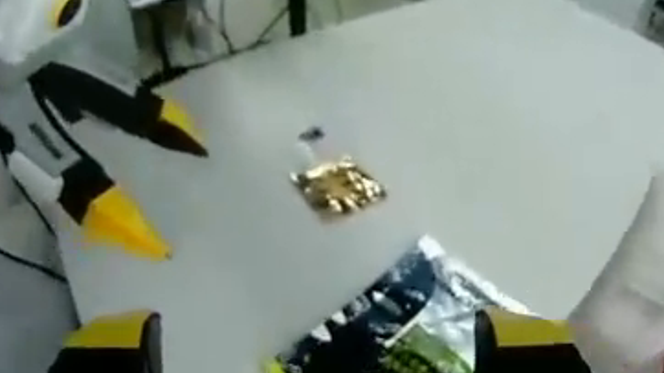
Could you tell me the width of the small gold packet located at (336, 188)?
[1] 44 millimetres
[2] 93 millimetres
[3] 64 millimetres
3
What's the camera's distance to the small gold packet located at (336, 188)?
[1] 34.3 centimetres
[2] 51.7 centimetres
1
